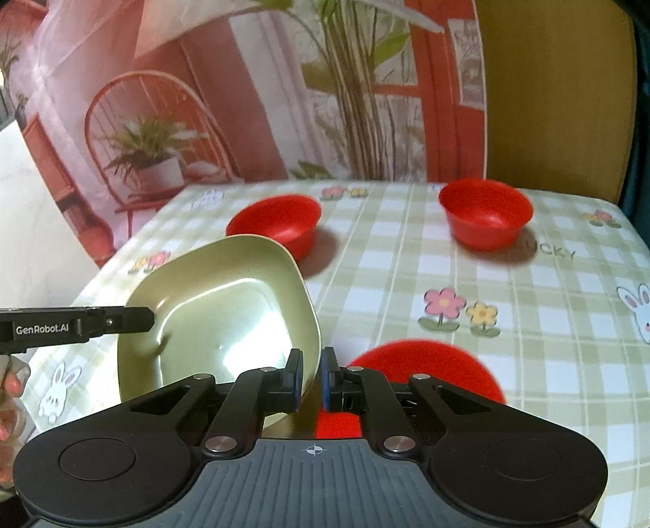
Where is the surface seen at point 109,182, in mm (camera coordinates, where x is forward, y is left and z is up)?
(687, 567, 290)

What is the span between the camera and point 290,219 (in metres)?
0.40

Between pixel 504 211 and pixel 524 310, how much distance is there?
147 millimetres

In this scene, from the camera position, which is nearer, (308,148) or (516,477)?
(516,477)

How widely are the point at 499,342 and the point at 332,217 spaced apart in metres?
0.28

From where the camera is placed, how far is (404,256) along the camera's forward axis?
13.29 inches

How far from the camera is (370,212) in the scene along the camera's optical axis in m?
0.42

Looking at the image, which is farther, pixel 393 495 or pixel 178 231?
pixel 178 231

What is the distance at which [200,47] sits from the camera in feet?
1.31

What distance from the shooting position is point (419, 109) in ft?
1.34

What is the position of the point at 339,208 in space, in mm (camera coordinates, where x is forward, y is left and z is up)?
(442, -41, 113)

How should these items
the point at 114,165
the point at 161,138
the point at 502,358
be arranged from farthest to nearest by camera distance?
the point at 114,165 > the point at 161,138 > the point at 502,358

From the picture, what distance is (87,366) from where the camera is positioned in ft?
1.01

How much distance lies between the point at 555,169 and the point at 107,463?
0.63 metres

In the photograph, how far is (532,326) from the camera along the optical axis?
231 mm

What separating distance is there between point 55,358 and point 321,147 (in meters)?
0.59

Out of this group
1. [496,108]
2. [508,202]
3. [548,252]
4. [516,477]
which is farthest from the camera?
[496,108]

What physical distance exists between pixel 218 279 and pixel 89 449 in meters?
0.17

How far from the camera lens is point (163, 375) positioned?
7.05 inches

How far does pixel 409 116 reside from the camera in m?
0.42

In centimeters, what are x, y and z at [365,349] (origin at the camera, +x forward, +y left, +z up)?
(26.2, -4.8, -5.7)

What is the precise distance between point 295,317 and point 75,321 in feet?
0.44

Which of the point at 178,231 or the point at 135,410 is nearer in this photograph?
the point at 135,410
